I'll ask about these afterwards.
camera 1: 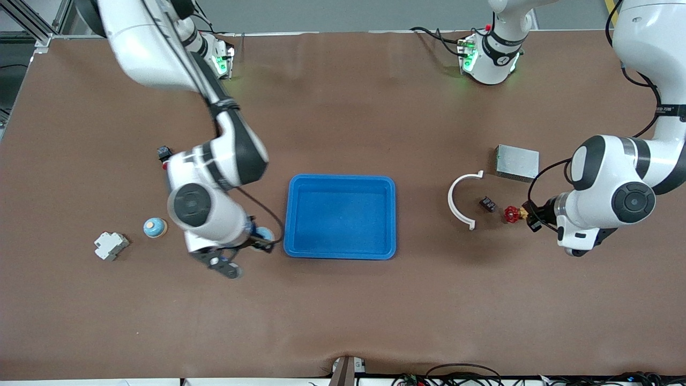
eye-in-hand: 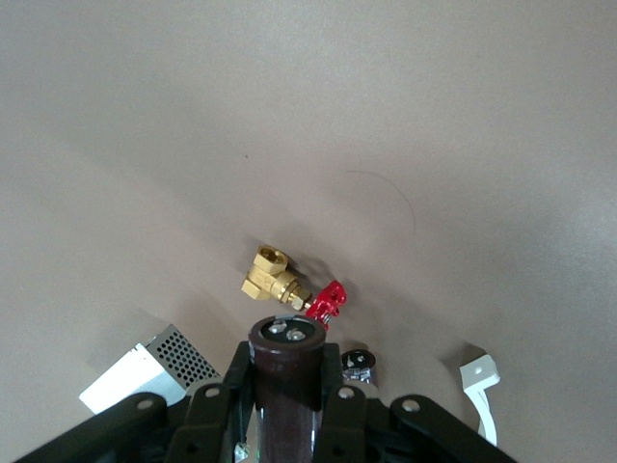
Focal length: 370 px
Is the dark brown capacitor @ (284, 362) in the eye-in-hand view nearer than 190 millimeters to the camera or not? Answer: yep
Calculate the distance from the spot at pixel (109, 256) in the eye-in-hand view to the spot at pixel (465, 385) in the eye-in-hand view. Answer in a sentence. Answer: It comes to 304 millimeters.
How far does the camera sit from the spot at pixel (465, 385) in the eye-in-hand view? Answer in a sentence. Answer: It's roughly 265 millimeters from the lens.
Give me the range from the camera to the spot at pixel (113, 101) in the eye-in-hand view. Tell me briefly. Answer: Estimated at 280 millimeters.
